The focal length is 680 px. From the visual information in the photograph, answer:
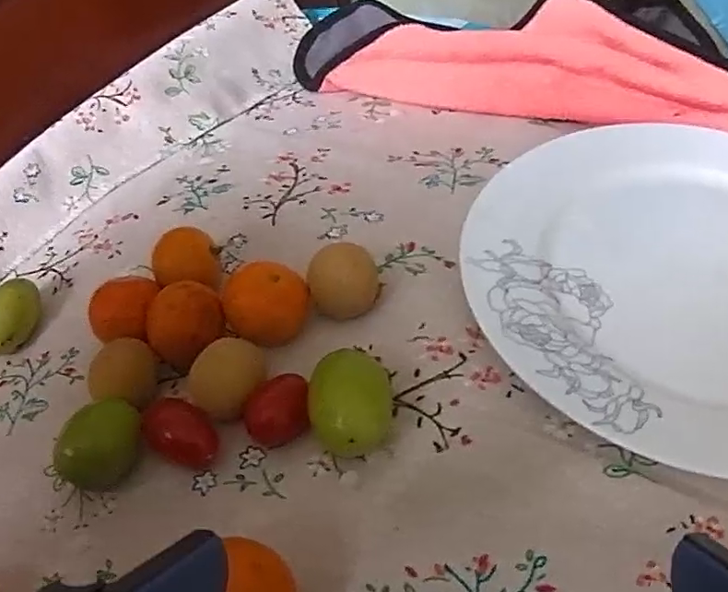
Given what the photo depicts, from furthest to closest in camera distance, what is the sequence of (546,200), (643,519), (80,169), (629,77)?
(80,169), (629,77), (546,200), (643,519)

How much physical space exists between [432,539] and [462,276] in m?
0.100

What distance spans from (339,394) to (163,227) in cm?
15.9

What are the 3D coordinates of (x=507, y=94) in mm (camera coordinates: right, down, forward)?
(76, -112, 360)

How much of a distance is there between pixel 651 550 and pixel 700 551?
87 mm

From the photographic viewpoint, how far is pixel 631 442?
0.193m

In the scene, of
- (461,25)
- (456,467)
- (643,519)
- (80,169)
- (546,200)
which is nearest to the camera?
(643,519)

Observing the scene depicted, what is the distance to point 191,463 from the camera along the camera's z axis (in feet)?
0.729

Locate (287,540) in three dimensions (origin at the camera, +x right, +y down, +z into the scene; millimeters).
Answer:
(-25, 75, 203)

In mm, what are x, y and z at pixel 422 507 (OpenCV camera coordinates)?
(17, 65, 204)

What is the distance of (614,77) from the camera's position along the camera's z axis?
34.5 centimetres

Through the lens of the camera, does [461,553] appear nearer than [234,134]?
Yes

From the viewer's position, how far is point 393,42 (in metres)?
0.366

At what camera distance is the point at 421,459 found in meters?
0.216

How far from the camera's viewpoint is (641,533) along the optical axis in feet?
0.604

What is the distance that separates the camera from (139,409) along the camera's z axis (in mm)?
240

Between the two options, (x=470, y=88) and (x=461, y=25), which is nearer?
(x=470, y=88)

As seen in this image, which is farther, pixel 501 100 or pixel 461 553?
pixel 501 100

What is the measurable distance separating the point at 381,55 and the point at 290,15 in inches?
4.78

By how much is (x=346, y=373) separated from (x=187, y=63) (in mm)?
277

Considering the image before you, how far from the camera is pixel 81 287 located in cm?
30.8

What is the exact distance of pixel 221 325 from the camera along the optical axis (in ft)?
0.837

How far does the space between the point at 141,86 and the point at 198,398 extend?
23.8cm
